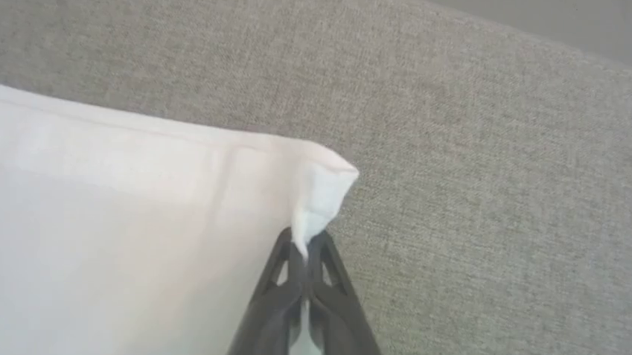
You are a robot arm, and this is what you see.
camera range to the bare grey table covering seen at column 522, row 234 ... 12.7 cm.
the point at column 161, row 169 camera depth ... 11.8 cm.
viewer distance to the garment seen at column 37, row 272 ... 10.8 cm.
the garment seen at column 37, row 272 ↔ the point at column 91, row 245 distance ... 1.9 cm.
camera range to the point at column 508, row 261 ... 12.5 cm.
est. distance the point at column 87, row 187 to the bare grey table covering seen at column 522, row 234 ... 14.5 cm.
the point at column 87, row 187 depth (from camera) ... 11.6 cm.
